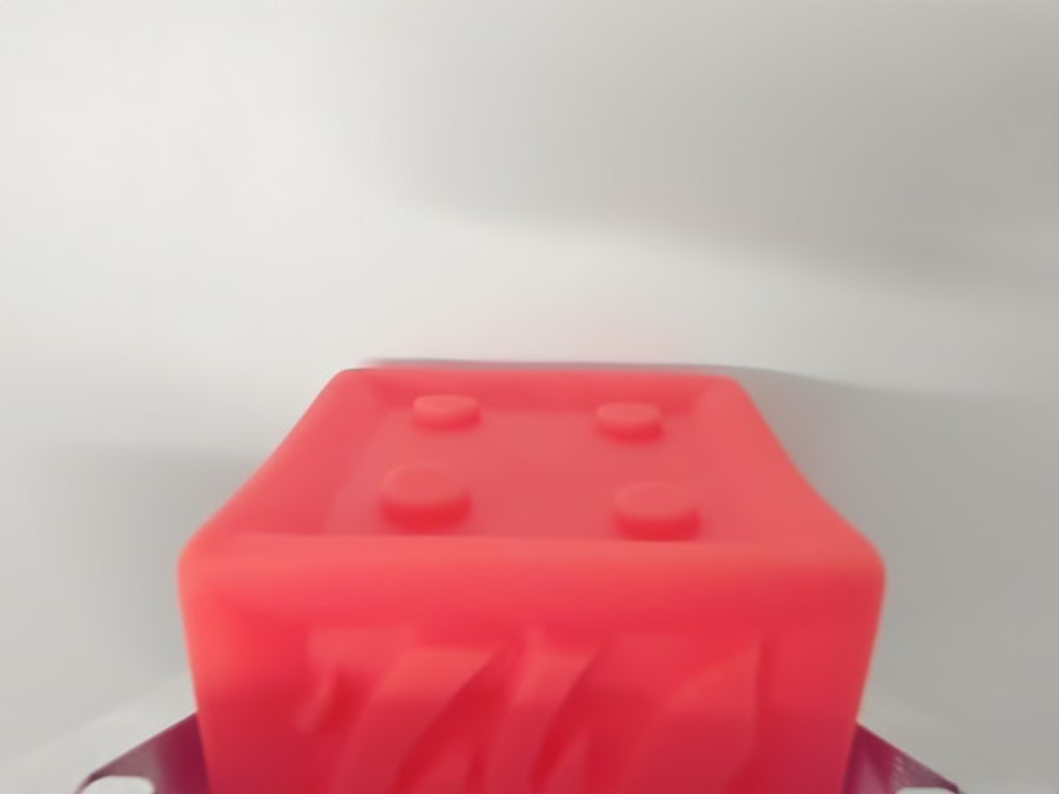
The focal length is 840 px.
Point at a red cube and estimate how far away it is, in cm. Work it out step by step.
Location: (490, 579)
Endpoints: (181, 580), (881, 580)
Span in pixels = 881 - 181 = 700 px
True span ~ 5.5 cm
Depth = focal length * true span / span in pixels = 840 * 5.5 / 700 = 6.6 cm
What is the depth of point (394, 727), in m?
0.070
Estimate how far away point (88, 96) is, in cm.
10.7
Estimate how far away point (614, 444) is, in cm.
8.9
